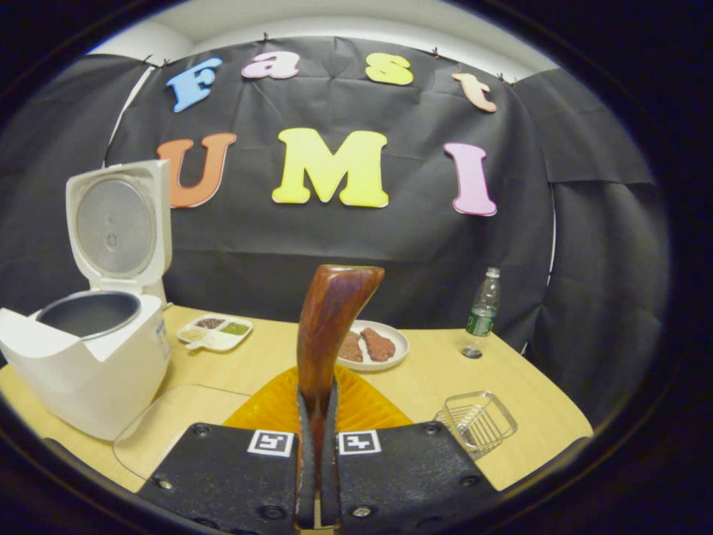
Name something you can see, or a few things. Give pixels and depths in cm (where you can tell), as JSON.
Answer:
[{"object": "rice cooker", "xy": [89, 356]}, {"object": "wooden spoon", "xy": [326, 328], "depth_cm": 8.5}, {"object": "wire chopstick holder", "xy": [478, 423]}]

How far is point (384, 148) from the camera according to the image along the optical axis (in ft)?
2.227

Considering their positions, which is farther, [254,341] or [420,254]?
[420,254]

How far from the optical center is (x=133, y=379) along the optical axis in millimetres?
146

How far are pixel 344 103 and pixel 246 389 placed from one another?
93.6 cm

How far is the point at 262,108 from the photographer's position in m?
0.587

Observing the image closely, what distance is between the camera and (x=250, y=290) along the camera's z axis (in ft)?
2.184

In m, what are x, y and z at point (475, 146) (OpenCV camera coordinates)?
(0.463, -0.494, 0.682)

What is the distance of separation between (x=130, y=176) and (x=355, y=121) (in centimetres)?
68.6

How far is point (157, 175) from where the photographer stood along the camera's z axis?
219mm

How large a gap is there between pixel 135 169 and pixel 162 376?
0.356m

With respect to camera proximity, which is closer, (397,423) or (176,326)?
(397,423)

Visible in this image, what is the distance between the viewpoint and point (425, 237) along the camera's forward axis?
2.315 feet

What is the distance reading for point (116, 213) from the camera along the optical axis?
0.211 metres

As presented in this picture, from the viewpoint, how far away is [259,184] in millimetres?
635

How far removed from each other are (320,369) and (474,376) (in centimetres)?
44.9

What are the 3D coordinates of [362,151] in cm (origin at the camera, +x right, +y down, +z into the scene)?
(3.6, -41.3, 67.2)

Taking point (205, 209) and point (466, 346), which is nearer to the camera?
point (466, 346)
